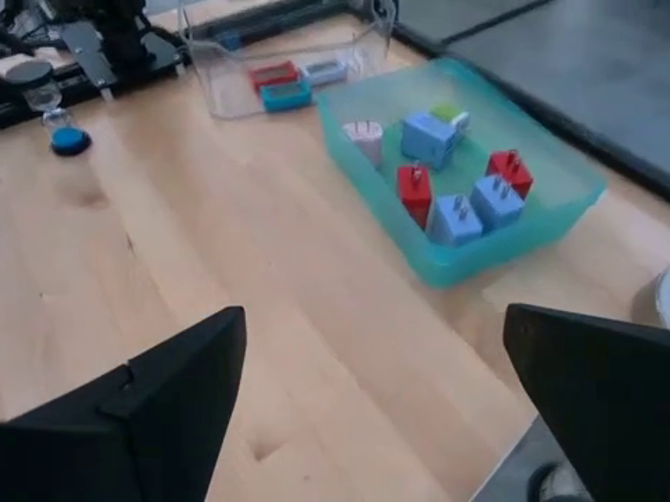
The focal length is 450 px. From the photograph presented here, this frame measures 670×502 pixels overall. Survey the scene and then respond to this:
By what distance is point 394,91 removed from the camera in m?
0.533

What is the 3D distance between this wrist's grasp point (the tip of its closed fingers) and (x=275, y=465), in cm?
25.9

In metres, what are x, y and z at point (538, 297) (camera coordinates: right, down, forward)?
(0.183, 0.042, 0.406)

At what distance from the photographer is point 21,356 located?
38.1cm

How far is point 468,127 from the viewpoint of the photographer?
1.756 feet

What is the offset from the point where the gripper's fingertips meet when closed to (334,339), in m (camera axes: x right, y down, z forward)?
(-0.012, 0.057, 0.276)

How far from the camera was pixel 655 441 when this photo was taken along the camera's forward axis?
6.4 centimetres

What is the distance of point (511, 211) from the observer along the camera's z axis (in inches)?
15.49

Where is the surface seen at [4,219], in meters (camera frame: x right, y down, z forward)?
(-0.350, -0.033, 0.480)

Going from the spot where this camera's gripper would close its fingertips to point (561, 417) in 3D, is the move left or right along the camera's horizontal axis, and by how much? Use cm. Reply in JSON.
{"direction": "right", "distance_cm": 3.2}

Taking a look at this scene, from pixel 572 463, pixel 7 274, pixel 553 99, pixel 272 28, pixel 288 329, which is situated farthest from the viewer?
pixel 553 99

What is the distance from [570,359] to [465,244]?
0.313 metres

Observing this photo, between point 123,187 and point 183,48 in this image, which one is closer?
point 123,187

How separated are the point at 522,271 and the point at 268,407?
26.0cm

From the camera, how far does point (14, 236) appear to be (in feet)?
1.527

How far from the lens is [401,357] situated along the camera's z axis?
37.3 cm

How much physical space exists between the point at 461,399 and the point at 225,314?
0.295 metres

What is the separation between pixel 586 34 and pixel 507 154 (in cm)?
257.2

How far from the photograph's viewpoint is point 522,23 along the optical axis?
8.321 feet

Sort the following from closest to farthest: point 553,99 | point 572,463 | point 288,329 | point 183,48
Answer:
point 572,463 → point 288,329 → point 183,48 → point 553,99

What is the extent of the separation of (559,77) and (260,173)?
217.2cm

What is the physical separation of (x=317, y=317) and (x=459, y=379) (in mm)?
129

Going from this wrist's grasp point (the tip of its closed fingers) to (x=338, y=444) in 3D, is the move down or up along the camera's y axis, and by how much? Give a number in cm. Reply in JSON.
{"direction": "down", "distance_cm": 12.3}

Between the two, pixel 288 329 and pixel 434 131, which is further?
pixel 434 131

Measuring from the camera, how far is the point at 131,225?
1.547 ft

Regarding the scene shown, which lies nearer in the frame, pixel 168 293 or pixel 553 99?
pixel 168 293

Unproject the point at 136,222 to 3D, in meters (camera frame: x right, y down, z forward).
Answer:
(-0.207, -0.030, 0.473)
